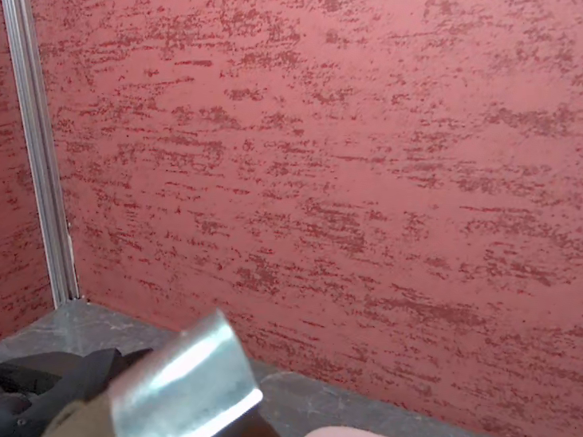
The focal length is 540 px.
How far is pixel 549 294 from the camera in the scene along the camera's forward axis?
552 mm

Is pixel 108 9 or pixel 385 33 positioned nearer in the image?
pixel 385 33

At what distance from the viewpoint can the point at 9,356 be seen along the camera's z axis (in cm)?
77.1

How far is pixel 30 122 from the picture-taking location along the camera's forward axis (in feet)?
2.812

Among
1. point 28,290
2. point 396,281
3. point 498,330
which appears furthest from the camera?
point 28,290

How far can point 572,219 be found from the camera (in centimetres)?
52.1

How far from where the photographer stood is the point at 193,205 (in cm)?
75.4

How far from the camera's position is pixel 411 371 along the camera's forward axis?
0.656m

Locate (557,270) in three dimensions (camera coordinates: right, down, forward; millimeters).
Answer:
(237, 42, 541)

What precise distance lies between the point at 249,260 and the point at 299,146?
6.92 inches

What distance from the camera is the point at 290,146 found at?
0.643 m

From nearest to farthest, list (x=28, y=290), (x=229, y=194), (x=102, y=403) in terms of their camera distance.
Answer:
(x=102, y=403) < (x=229, y=194) < (x=28, y=290)

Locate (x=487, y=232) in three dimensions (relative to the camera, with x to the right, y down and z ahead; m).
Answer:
(0.184, 0.010, 0.560)

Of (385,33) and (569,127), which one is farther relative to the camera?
(385,33)

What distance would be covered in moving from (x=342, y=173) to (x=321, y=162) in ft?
0.091

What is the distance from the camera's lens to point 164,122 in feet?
2.414

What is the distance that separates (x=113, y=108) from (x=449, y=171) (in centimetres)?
49.1

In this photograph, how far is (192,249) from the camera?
784 mm

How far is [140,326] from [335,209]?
39.5 centimetres

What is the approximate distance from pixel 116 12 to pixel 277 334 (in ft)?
1.564

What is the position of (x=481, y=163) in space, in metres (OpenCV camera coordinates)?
(0.173, -0.050, 0.543)

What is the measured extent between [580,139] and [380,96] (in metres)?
0.175

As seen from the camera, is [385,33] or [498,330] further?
[498,330]
